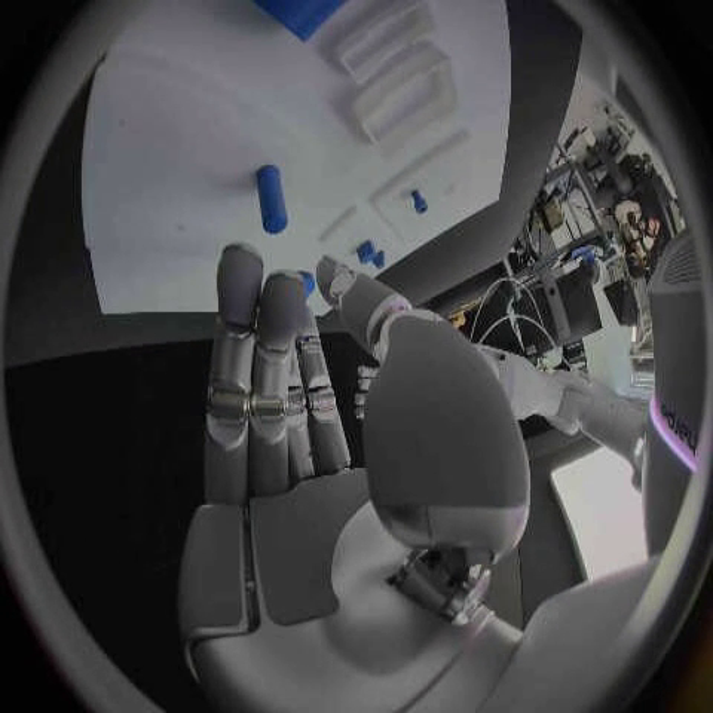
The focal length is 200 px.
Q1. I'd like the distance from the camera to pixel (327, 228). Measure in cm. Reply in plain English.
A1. Seen from the camera, pixel (327, 228) lies at a depth of 20.1 cm.

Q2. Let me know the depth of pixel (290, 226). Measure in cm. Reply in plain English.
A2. Measured from the camera, pixel (290, 226) is 17.7 cm away.

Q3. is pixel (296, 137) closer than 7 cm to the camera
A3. no

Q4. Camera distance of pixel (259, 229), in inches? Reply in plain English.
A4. Measured from the camera, pixel (259, 229) is 6.4 in away.

